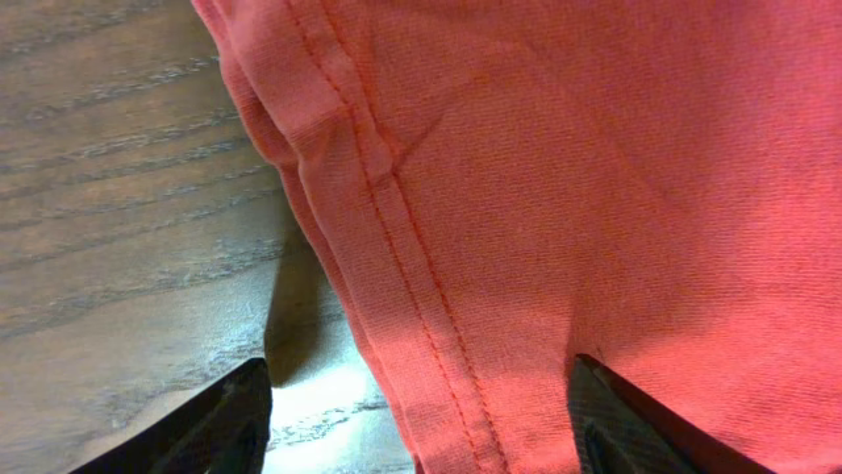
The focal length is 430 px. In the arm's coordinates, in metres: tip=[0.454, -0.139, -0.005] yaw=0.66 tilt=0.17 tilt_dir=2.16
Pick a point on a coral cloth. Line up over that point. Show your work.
Coral cloth: pixel (557, 162)
Spot straight below the gripper: (416, 377)
Offset right in the image ≈ 0.029 m
Offset up in the image ≈ 0.050 m
Image right, in the arm's axes = (cos(yaw), sin(yaw)) = (cos(0.66), sin(0.66)) = (0.790, 0.613)
Image up, in the arm's axes = (-sin(yaw), cos(yaw)) = (-0.613, 0.790)
Move = offset right × image right + offset up × image up = 0.029 × (0.790, 0.613) + 0.050 × (-0.613, 0.790) = (-0.008, 0.057) m
New position = tip + move = (0.454, -0.139) + (-0.008, 0.057) = (0.446, -0.082) m
Length of the move = √((-0.008)² + 0.057²) = 0.058 m
Already lined up (within 0.02 m)? 0.058 ≥ 0.02, so no
